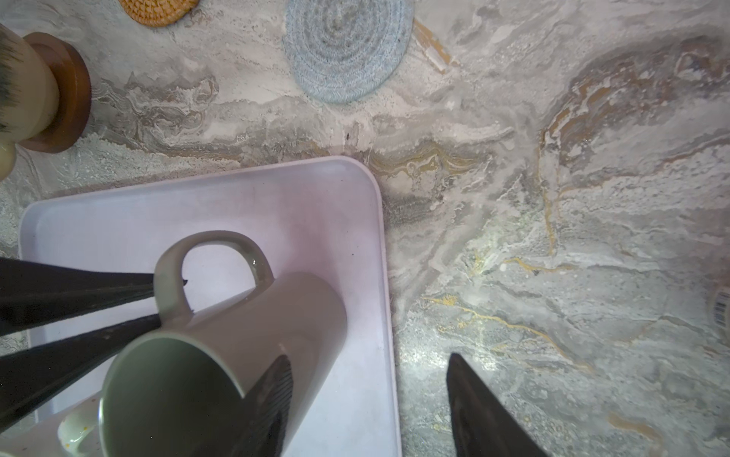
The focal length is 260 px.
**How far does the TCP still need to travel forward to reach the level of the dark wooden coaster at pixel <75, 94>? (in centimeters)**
Around 21.0 centimeters forward.

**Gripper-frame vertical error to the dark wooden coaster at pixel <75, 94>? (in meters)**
The gripper should go 0.082 meters up.

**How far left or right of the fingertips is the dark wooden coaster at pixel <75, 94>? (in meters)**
Close to 0.284 meters to the left.

